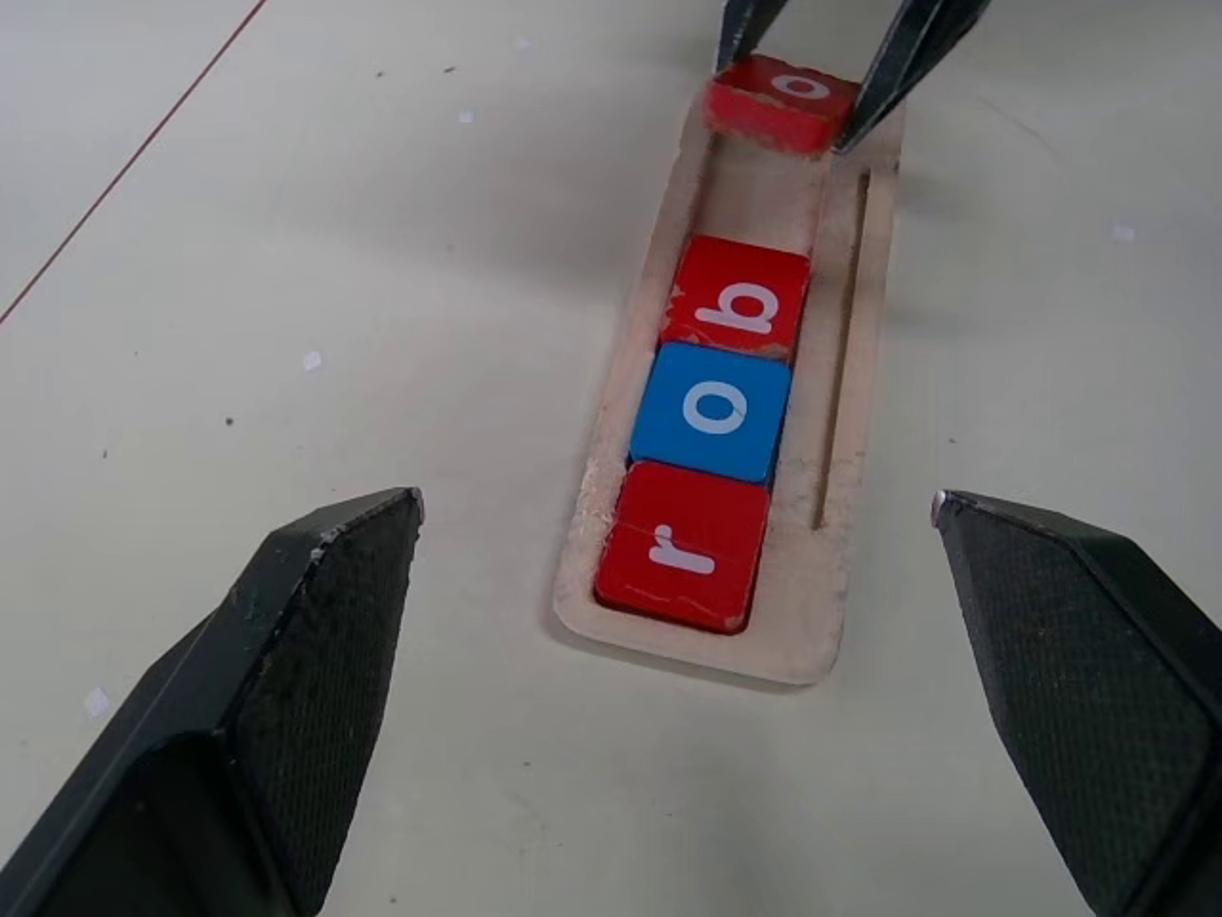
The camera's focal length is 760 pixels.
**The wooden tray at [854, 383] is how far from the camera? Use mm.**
172 mm.

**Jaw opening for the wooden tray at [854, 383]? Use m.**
0.06 m.

